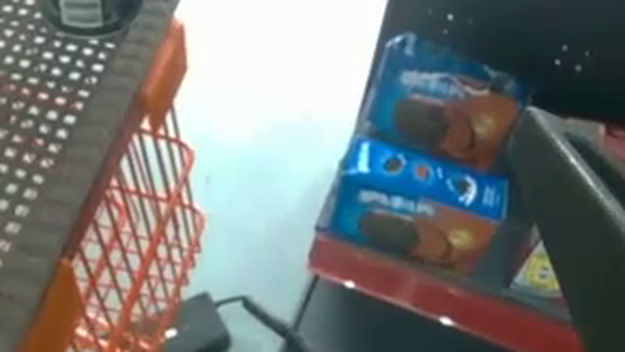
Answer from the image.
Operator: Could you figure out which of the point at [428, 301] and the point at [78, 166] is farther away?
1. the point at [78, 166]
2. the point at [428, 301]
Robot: 2
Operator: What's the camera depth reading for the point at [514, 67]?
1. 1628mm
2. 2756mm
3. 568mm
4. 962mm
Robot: 3
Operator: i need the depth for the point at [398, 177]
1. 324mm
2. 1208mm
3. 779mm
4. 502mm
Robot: 4
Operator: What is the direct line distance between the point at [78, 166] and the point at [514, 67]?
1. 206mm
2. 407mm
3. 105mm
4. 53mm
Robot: 2
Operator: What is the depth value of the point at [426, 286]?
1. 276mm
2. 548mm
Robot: 2
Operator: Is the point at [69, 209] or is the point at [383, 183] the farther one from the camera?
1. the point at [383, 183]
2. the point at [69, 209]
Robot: 1
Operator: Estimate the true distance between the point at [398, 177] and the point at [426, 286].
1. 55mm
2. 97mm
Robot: 2
